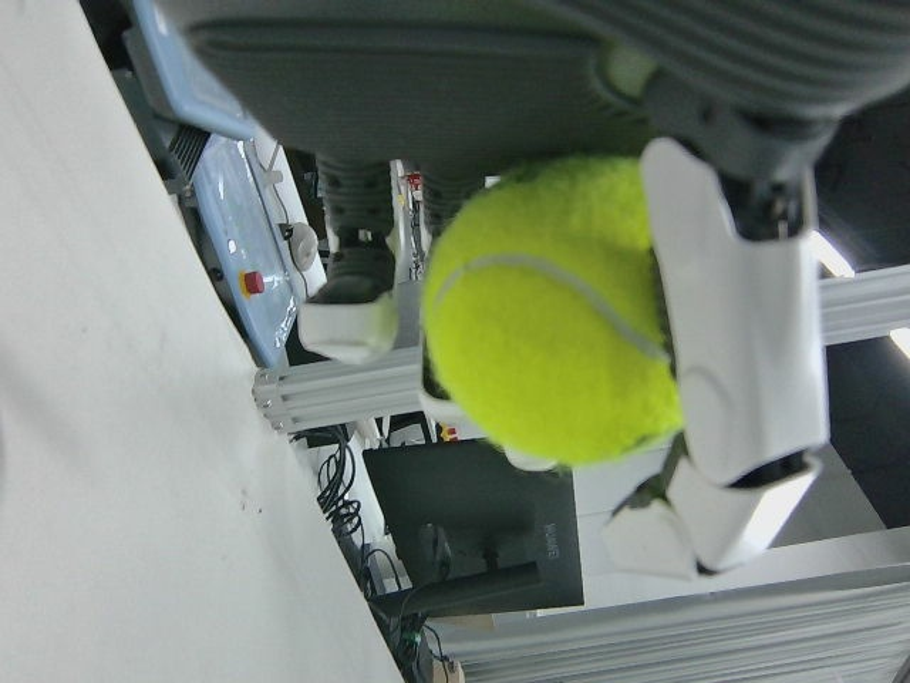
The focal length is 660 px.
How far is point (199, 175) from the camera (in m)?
0.71
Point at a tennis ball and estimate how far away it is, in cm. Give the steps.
Location: (555, 320)
Opposite edges: (518, 169), (567, 465)
Size in pixels = √((567 - 518)² + (465 - 169)²) = 300 px
Actual size ≈ 4.9 cm
Distance from the camera = focal length · actual size / size in pixels = 660 · 4.9 / 300 = 10.8 cm
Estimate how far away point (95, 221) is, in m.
0.41
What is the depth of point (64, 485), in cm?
34.5
